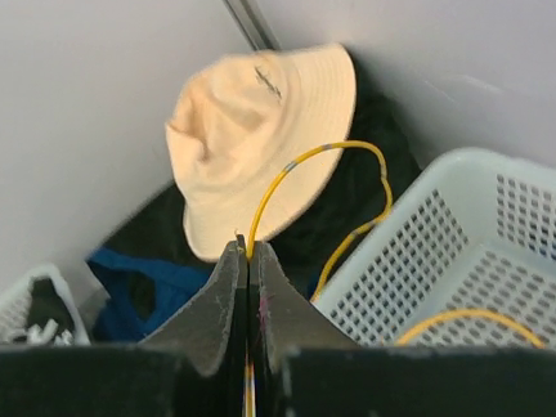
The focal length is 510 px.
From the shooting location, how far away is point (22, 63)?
555mm

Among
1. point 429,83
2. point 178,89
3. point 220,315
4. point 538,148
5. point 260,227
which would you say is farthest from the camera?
point 178,89

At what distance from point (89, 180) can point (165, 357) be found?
0.685 m

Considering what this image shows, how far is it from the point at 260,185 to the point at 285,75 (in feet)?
0.401

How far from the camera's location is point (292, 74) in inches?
20.96

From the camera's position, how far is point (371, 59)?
20.88 inches

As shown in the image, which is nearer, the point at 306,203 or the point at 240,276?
the point at 240,276

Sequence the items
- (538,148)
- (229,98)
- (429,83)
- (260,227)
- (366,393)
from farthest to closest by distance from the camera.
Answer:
(229,98) > (260,227) > (429,83) > (538,148) > (366,393)

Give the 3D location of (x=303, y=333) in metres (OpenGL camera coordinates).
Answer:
(0.004, -0.020, -0.084)

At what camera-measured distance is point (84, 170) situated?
66.0 centimetres

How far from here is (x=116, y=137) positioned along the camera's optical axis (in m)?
0.663

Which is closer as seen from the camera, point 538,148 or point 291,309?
point 291,309

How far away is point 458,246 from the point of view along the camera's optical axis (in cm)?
50.5

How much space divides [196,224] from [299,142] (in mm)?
144

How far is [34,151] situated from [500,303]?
1.802ft

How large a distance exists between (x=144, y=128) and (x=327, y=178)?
29.9 cm

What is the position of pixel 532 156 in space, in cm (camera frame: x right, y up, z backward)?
(22.2, 4.6, -44.4)

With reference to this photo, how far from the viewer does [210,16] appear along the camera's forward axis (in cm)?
65.4

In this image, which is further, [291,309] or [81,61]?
[81,61]

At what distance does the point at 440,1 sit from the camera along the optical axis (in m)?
0.380

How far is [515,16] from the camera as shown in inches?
13.20

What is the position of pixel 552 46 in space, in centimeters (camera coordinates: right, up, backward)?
(18.1, 10.7, -33.2)

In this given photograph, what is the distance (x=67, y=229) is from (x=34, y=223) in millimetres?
46
